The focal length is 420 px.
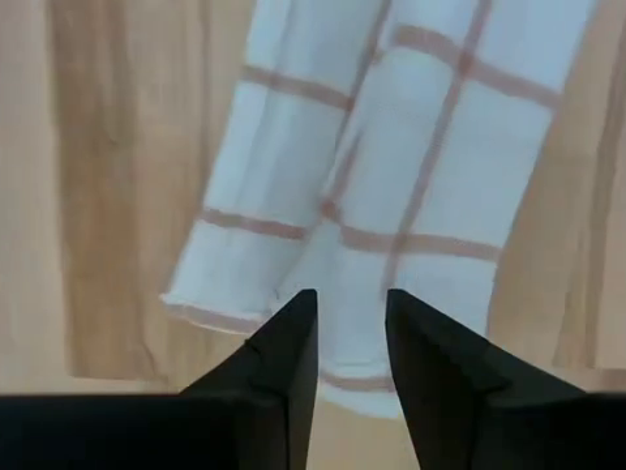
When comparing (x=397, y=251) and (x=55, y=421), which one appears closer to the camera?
(x=55, y=421)

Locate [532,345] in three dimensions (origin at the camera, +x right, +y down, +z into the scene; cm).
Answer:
(10.0, 5.0, 19.0)

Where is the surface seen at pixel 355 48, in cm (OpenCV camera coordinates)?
(1.6, -7.0, 15.9)

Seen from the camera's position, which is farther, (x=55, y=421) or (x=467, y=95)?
(x=467, y=95)

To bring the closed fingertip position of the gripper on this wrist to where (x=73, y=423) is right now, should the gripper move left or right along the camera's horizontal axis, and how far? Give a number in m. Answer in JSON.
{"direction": "left", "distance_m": 0.031}

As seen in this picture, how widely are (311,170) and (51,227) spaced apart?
11.1cm

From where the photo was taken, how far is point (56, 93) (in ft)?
0.542

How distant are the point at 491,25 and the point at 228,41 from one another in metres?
0.098

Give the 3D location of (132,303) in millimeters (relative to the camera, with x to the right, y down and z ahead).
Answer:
(-79, 30, 184)

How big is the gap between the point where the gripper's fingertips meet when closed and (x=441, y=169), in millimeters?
78

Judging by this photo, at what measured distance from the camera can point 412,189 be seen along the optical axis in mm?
160

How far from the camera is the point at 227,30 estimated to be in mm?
162

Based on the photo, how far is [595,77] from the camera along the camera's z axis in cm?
16.7

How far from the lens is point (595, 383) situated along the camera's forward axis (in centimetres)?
19.6

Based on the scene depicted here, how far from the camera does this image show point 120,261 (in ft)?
0.589

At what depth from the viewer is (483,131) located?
6.33 inches

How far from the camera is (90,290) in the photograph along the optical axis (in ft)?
0.597

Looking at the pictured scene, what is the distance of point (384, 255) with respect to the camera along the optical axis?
160 millimetres

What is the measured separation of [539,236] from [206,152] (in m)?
0.144

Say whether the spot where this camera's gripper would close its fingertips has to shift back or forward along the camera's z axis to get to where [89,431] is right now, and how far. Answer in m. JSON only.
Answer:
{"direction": "back", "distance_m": 0.074}

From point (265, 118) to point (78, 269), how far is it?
0.102 m

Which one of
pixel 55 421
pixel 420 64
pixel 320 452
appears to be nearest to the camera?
pixel 55 421

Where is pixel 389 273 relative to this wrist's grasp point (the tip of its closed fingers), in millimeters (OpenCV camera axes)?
(18, -6, 51)

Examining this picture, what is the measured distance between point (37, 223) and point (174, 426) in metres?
0.175

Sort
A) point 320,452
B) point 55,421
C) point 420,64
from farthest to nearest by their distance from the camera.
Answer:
point 320,452 → point 420,64 → point 55,421

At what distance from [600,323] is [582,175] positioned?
0.226ft

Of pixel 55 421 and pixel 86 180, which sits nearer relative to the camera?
pixel 55 421
